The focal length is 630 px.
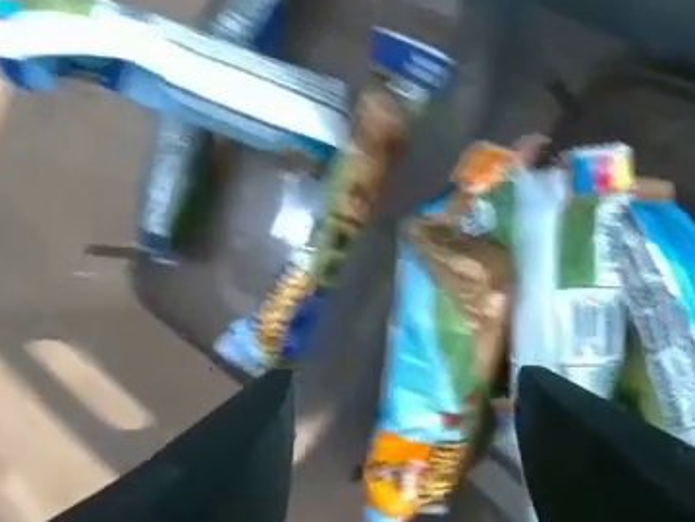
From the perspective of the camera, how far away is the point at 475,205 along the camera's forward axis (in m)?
0.166

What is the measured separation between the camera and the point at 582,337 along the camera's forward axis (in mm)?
153

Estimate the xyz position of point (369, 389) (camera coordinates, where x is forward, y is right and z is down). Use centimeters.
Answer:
(23.8, 0.9, 4.9)

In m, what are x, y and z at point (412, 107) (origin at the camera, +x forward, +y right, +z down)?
(0.214, 0.022, -0.052)

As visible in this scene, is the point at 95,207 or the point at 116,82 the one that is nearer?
the point at 116,82

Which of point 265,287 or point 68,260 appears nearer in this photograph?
point 265,287

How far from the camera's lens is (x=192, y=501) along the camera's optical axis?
6.1 cm

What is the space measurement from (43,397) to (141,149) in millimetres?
138

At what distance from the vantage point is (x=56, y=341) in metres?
0.315

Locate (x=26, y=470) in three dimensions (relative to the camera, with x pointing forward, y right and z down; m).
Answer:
(0.319, -0.168, 0.109)

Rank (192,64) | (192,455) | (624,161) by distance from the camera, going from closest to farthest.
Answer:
(192,455), (624,161), (192,64)

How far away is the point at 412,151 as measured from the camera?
0.208m

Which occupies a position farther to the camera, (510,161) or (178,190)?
(178,190)

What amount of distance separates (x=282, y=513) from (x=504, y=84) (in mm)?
164

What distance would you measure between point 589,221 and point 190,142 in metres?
0.161

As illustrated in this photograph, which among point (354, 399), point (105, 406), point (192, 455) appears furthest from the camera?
point (105, 406)

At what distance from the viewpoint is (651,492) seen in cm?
6.4

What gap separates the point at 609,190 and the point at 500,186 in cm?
2.6

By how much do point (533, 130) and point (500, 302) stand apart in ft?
0.257

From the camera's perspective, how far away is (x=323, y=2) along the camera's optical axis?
0.252 metres

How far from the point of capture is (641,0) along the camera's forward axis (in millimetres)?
163

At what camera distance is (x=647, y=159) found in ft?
0.649

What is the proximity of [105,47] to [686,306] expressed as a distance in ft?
0.597
